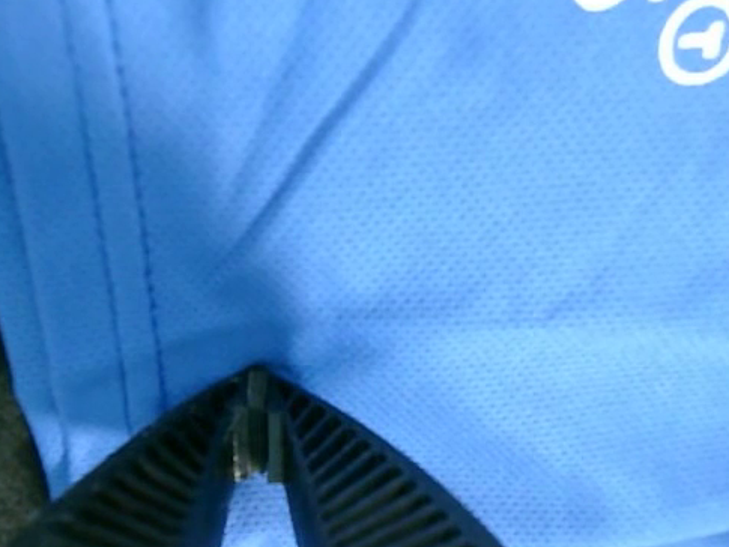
nearer the camera? the spot at x=316, y=475 or the blue shirt at x=462, y=235
spot at x=316, y=475
nearer the camera? the spot at x=719, y=302 or the spot at x=60, y=146
spot at x=60, y=146
How far does the camera sit from the spot at x=314, y=355, in centimetres?
13.7
How far off is the spot at x=523, y=292 from whoever took this picture, in centimetres?
13.9
Tell me the distance between the camera and the spot at x=394, y=181. Answer in centimetres.
13.0
What depth does the camera see the spot at x=531, y=36 at, in centimetres?
12.7
